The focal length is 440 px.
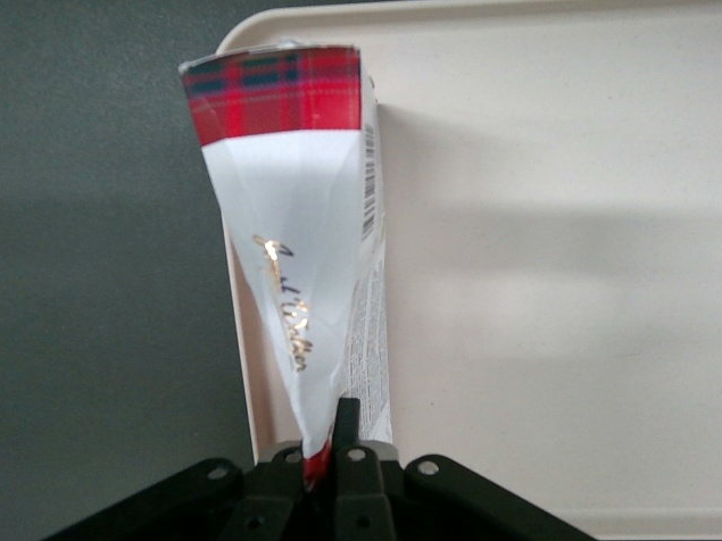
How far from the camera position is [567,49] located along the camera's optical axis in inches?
7.36

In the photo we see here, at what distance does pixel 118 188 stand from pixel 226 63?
5.49 inches

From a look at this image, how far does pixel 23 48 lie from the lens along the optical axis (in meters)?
0.20

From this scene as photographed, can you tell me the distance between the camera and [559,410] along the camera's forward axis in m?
0.23

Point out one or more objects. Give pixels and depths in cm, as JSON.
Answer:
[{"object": "red cookie box", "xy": [306, 238], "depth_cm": 10.6}]

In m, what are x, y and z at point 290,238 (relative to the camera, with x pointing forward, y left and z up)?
(0.106, 0.017, 0.008)

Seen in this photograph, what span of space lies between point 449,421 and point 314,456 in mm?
134

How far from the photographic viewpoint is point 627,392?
0.22 m

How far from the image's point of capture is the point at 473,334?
21.8 cm

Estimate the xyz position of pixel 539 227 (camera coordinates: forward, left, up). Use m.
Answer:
(0.205, -0.083, 0.020)

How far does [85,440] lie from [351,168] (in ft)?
0.80

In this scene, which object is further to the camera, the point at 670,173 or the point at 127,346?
the point at 127,346

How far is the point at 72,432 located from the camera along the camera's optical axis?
0.25m

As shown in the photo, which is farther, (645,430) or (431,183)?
(645,430)

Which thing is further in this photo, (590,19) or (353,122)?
(590,19)

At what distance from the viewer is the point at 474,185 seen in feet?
0.66

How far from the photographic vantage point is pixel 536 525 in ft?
0.29

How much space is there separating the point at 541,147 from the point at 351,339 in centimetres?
12.9
